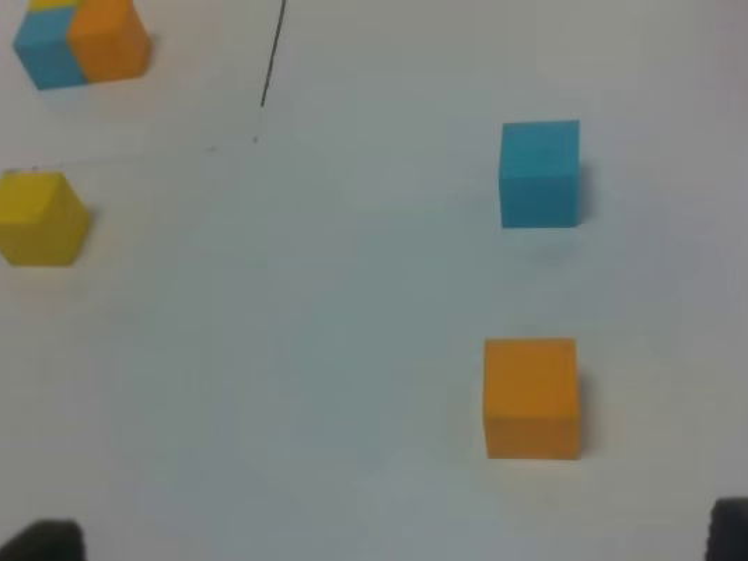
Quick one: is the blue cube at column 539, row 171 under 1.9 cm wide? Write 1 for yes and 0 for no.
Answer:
0
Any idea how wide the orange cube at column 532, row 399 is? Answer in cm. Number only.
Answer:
3.9
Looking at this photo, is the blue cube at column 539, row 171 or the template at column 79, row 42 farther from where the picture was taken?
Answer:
template
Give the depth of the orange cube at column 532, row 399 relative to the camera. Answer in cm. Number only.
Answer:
35.9
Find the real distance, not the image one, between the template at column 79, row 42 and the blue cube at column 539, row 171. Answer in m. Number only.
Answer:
0.351
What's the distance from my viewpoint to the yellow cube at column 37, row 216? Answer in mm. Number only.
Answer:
487
